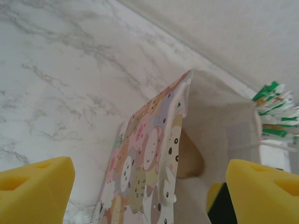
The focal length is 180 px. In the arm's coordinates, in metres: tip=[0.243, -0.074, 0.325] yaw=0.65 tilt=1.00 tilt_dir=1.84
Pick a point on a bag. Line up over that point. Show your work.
Bag: at (149, 154)
Going straight down, the gripper lands at: (69, 179)
Offset right in the image ≈ 0.043 m
Offset up in the image ≈ 0.022 m
Image right, in the arm's axes = (cos(yaw), sin(yaw)) = (cos(0.65), sin(0.65)) = (0.796, 0.605)
Image up, in the arm's axes = (-sin(yaw), cos(yaw)) = (-0.605, 0.796)
Move = offset right × image right + offset up × image up = 0.043 × (0.796, 0.605) + 0.022 × (-0.605, 0.796) = (0.021, 0.044) m
Goal = tip + move = (0.243, -0.074) + (0.021, 0.044) = (0.264, -0.030) m
Length of the move = √(0.021² + 0.044²) = 0.049 m
Lined up to begin with (within 0.02 m)? 0.049 ≥ 0.02, so no
